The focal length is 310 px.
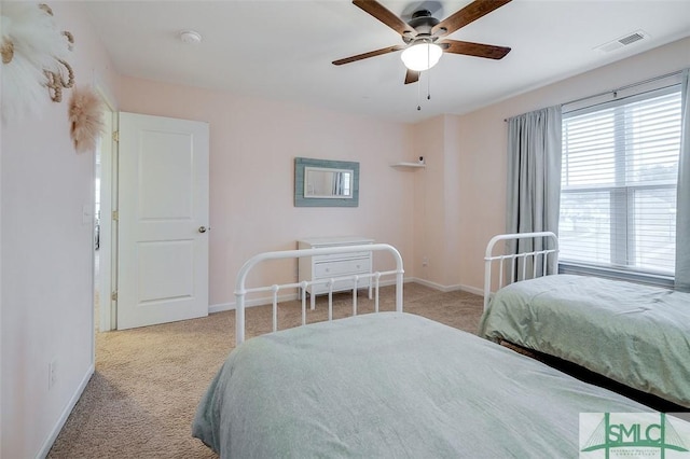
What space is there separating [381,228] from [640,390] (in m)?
3.30

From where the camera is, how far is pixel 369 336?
4.10 feet

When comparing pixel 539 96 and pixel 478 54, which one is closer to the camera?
pixel 478 54

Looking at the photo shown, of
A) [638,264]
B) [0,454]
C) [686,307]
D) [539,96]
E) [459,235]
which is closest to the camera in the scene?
[0,454]

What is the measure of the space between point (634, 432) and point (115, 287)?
3.52 m

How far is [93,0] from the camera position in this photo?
1930mm

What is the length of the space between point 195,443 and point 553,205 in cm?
349

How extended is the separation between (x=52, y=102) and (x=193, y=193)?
165 centimetres

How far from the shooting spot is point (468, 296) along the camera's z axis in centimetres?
400

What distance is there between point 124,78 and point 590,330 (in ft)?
13.8

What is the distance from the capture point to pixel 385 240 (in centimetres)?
460

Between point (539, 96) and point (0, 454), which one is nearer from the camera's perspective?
point (0, 454)

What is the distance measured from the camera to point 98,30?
7.35ft

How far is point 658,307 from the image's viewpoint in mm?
1719

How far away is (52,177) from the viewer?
1.52 m

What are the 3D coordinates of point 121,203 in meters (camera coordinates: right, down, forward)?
(-2.04, -0.24, 2.85)

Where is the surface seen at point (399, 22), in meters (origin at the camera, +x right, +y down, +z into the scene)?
(0.31, -1.17, 1.76)

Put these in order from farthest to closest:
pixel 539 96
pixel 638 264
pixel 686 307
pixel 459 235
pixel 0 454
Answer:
pixel 459 235
pixel 539 96
pixel 638 264
pixel 686 307
pixel 0 454

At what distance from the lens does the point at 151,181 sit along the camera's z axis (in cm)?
296

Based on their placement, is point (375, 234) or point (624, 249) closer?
point (624, 249)

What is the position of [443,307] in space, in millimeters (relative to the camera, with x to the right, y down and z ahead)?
(1130, 895, 3586)

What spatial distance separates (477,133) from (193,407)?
13.6 feet

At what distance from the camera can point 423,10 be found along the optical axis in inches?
77.9
